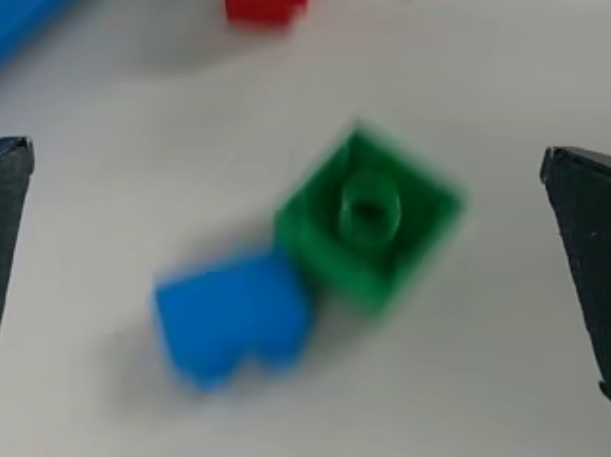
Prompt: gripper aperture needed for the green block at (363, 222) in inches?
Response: 1.2 inches

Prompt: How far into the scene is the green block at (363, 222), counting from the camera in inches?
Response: 6.6 inches

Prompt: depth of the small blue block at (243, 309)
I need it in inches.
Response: 6.4 inches

